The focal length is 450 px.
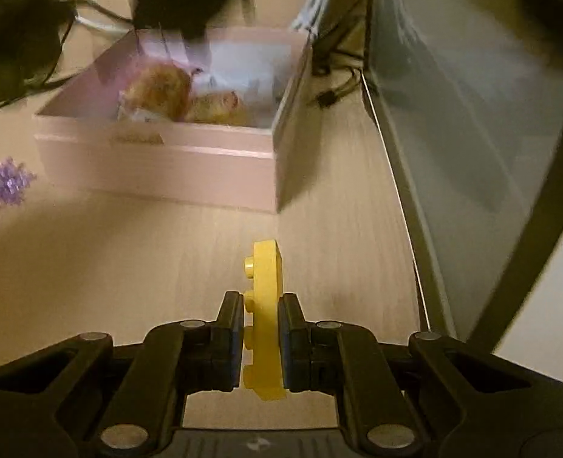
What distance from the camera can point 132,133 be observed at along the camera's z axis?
29.6 centimetres

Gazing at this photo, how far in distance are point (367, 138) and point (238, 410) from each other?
268mm

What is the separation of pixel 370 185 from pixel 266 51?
0.621 feet

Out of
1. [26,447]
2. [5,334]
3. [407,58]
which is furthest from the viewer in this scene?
[407,58]

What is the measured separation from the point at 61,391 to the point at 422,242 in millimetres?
221

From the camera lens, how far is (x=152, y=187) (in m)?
0.326

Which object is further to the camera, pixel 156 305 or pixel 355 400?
pixel 156 305

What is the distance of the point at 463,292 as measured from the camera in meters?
0.183

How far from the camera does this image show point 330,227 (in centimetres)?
31.3

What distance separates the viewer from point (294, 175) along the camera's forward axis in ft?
1.168

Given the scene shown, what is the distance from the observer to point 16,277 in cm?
27.5

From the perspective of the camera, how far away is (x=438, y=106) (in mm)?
225

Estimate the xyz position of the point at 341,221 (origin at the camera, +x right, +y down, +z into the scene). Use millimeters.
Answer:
(42, -5, 317)

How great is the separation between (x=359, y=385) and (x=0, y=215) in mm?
351

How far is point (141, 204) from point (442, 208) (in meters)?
0.218

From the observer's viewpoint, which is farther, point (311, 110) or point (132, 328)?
point (311, 110)

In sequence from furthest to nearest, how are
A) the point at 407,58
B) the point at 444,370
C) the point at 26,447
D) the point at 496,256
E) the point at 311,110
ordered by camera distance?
the point at 311,110 > the point at 407,58 > the point at 496,256 > the point at 444,370 > the point at 26,447

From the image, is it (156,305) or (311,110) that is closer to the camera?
(156,305)

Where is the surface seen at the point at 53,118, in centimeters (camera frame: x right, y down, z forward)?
(-17.0, -8.1, 30.0)

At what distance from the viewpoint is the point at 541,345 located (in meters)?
0.145

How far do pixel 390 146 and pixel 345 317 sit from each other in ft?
0.465

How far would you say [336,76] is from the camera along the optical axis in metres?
0.481

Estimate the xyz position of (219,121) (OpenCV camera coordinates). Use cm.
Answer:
(-4.9, -8.6, 35.3)
